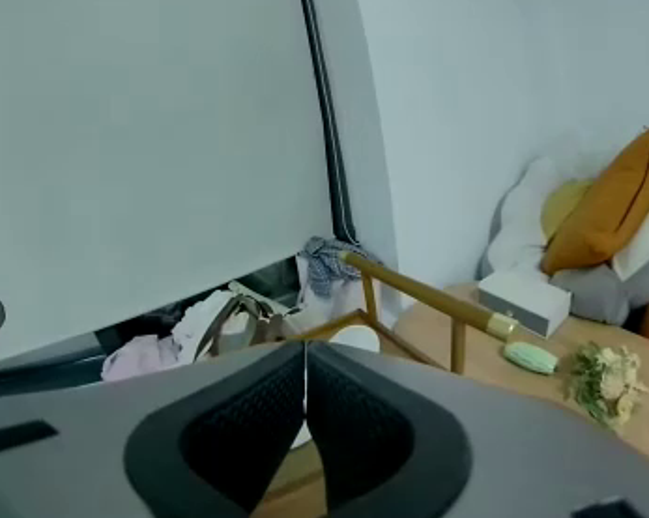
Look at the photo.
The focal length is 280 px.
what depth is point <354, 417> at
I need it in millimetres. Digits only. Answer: 87
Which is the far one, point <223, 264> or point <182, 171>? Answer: point <223, 264>
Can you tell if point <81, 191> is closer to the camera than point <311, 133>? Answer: yes
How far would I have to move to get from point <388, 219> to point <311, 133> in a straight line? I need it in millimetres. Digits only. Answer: 385
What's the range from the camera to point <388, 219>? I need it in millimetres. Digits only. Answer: 805
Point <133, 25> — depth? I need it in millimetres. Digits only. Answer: 493
